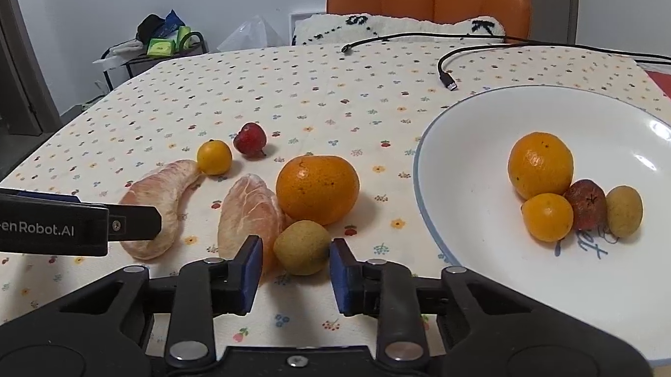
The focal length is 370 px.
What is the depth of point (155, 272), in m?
0.188
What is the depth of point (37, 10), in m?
2.024
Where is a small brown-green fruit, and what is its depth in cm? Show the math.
Pixel: (301, 247)
Opposite edges: (297, 275), (305, 220)
Size in pixels = sqrt((305 - 297)^2 + (275 - 220)^2) = 56 px
Actual size: about 2.6 cm
Depth = focal length * actual size / size in pixels = 370 * 2.6 / 56 = 17.2 cm
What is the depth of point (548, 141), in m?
0.162
